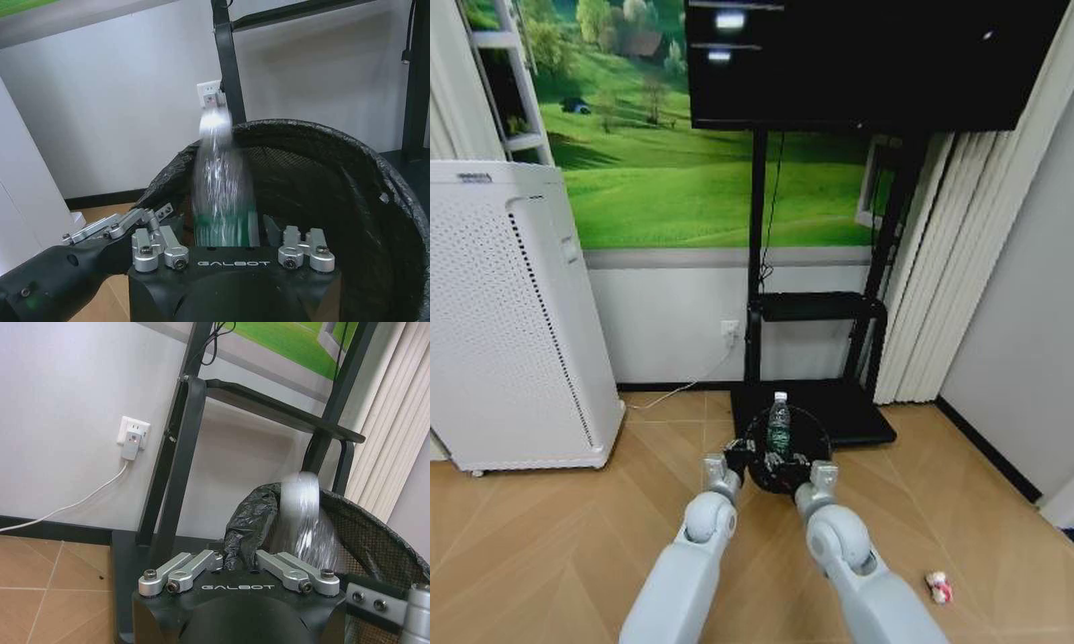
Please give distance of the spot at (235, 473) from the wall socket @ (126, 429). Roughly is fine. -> 41 centimetres
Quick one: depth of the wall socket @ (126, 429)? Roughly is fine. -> 80 centimetres
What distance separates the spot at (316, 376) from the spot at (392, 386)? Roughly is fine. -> 26 centimetres
